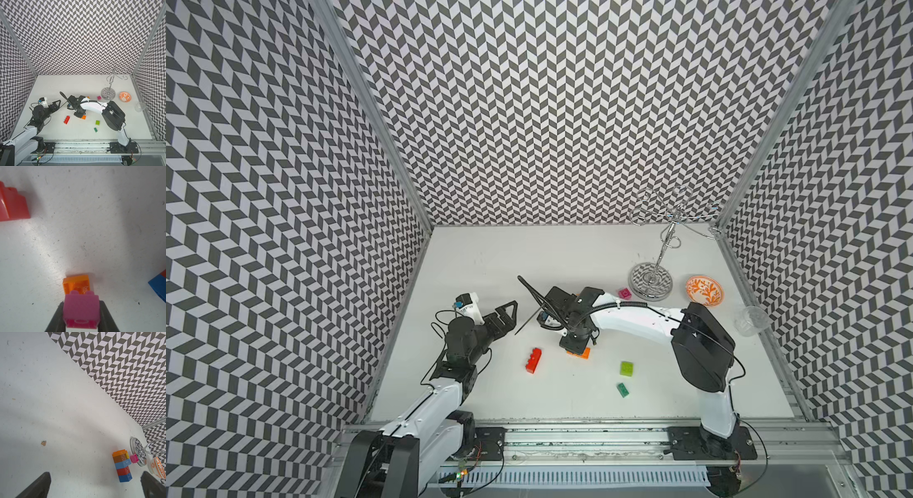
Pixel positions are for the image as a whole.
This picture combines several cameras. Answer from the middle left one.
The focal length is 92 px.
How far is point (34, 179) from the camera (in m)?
0.084
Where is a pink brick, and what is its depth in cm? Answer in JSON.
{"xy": [80, 310], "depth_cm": 7.7}
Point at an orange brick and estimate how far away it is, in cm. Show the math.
Pixel: (76, 283)
Endpoints: (63, 287), (89, 283)
Size in pixels = √((89 - 63)² + (287 - 283)²) = 26 px
True size ≈ 3.2 cm
Depth = focal length · true size / size in pixels = 92 · 3.2 / 26 = 11.3 cm
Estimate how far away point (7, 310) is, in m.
0.132
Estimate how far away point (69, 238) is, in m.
0.103
